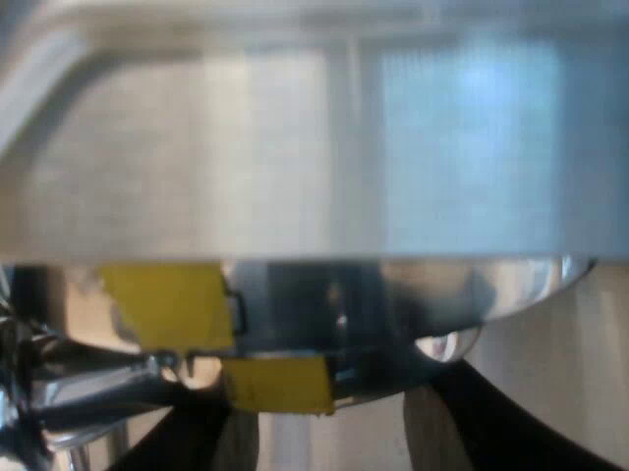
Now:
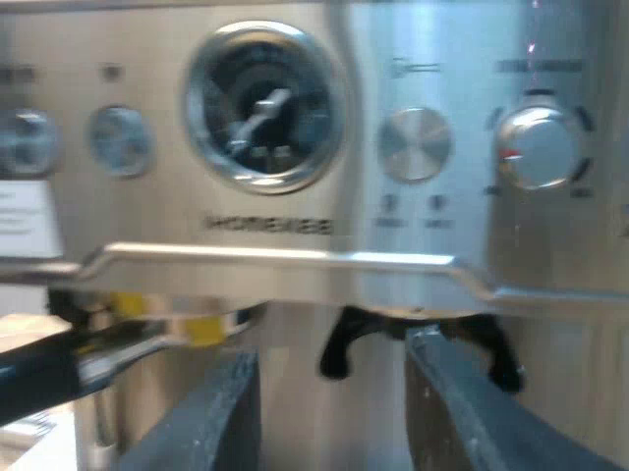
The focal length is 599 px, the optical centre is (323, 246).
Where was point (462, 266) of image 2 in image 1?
out of view
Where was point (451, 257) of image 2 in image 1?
out of view
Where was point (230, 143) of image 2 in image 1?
out of view
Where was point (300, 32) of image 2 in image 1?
out of view
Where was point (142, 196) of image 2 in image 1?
out of view
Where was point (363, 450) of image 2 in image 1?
out of view
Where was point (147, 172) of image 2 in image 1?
out of view
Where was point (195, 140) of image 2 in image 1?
out of view
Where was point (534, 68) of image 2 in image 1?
out of view
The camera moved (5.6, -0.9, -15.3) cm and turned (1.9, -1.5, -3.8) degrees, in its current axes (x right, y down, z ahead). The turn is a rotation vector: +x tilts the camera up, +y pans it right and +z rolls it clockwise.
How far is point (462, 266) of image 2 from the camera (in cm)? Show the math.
Match in image 1: out of view, so can't triangulate
Depth ≈ 17.1 cm
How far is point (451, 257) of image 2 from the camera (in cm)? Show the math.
Match in image 1: out of view, so can't triangulate
Depth ≈ 17.1 cm
